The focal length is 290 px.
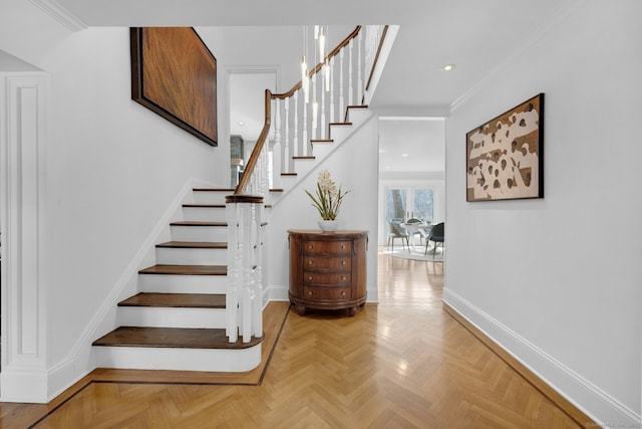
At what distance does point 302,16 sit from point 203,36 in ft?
9.69

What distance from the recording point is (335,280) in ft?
9.53

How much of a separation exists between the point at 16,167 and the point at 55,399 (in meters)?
1.30

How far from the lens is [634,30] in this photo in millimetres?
1340

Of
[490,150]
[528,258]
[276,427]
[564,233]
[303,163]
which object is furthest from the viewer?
[303,163]

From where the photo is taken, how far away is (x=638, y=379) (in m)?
1.31

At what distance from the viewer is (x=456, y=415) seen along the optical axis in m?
1.52

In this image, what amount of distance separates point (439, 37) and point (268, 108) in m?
1.91

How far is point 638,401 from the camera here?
4.30 feet

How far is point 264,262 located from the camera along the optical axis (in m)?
3.33

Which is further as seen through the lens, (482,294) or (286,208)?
(286,208)

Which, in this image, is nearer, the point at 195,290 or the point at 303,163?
the point at 195,290

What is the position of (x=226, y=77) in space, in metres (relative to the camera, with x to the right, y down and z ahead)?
(-1.47, -2.12, 4.50)

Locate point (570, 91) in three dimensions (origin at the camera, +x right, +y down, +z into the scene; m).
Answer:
(1.45, -0.71, 1.69)

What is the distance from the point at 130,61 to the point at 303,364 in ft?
8.96

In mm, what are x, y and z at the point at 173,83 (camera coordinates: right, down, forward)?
(-1513, -1334, 2971)

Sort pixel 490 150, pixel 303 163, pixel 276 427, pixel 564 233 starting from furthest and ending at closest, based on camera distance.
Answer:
pixel 303 163 → pixel 490 150 → pixel 564 233 → pixel 276 427

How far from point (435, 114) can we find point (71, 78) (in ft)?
10.7

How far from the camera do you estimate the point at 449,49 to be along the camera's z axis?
81.7 inches

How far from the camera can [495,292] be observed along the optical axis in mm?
2457

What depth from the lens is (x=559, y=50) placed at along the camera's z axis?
1.77 metres

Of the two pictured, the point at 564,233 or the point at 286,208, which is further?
the point at 286,208

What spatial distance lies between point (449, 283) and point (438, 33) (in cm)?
255
